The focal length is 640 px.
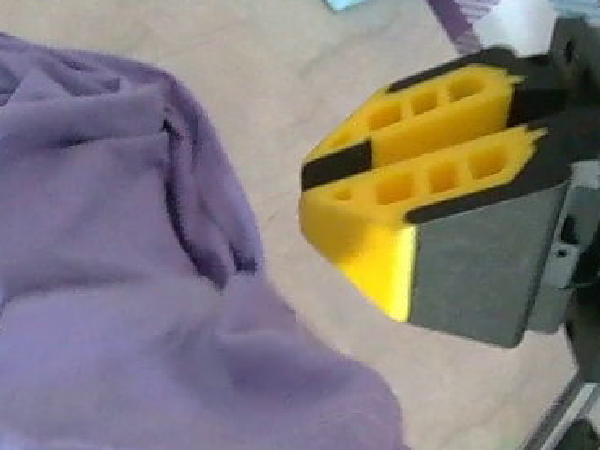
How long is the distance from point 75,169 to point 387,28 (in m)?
0.367

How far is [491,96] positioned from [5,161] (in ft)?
0.701

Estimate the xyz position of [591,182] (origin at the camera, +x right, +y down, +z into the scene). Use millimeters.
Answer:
(66, -10, 139)

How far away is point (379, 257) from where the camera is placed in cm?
15.3

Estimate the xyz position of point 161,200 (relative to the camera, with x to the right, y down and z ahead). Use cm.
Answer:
(-7.2, -1.3, 35.2)

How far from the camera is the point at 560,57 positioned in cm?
17.9

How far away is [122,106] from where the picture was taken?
1.090 feet

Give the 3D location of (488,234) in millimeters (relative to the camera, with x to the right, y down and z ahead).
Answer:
(43, 2, 143)

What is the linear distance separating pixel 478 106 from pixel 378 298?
0.058 metres

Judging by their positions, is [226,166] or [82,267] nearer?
[82,267]

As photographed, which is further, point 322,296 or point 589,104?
point 322,296

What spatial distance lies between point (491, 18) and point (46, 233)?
0.552 metres

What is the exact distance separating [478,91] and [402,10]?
1.525ft

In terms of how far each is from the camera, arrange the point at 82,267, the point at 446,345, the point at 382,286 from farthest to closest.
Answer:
the point at 446,345 → the point at 82,267 → the point at 382,286

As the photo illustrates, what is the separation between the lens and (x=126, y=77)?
0.370 m

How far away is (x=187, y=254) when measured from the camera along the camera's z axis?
354 mm

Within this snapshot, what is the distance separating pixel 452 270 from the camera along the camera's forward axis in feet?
0.494

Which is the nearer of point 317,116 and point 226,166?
point 226,166

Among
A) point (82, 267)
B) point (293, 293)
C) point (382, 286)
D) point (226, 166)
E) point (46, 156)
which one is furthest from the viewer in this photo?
point (293, 293)

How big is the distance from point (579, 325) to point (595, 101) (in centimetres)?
6.0

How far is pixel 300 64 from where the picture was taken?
0.508 meters

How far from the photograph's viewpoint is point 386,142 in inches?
6.78

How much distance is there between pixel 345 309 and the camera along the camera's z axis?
43.8 cm
